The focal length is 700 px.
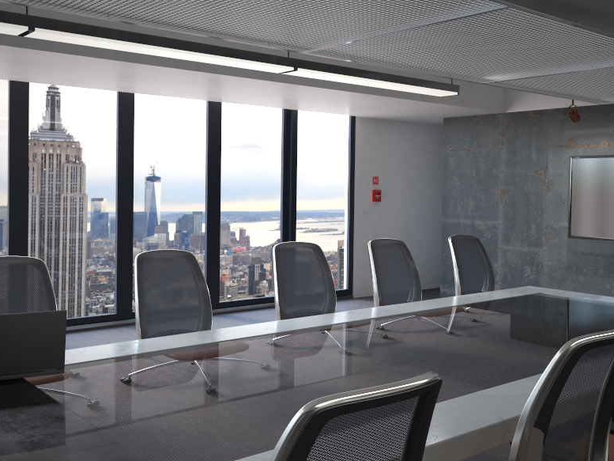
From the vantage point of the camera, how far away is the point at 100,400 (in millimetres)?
2632

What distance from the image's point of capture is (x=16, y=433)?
227cm

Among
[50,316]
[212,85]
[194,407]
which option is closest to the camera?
[194,407]

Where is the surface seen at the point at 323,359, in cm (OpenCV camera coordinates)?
(8, 60, 331)

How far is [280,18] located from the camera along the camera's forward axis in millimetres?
3137

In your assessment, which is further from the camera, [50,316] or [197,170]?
[197,170]

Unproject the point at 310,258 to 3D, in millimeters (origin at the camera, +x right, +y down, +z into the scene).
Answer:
(27, 199, 4934)

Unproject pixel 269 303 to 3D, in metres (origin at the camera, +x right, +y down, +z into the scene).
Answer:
(-0.49, 0.93, 9.05)

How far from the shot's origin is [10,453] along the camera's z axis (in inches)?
83.0

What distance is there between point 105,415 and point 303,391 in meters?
0.76

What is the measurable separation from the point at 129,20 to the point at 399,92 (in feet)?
16.0

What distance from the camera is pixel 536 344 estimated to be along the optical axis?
3713mm

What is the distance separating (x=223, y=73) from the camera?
6172mm

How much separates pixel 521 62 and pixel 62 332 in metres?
2.98

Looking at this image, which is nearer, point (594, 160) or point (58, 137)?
point (58, 137)

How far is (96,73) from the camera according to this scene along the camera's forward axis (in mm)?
6204

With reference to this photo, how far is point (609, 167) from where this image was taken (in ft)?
25.5

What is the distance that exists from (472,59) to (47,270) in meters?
2.67

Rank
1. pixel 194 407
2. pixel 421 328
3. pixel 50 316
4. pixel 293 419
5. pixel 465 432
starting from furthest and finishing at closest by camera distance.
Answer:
pixel 421 328
pixel 50 316
pixel 194 407
pixel 465 432
pixel 293 419

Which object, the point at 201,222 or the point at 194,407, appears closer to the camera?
the point at 194,407

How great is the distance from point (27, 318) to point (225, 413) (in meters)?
0.95

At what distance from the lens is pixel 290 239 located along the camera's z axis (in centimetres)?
918

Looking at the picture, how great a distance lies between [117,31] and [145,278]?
5.30 ft
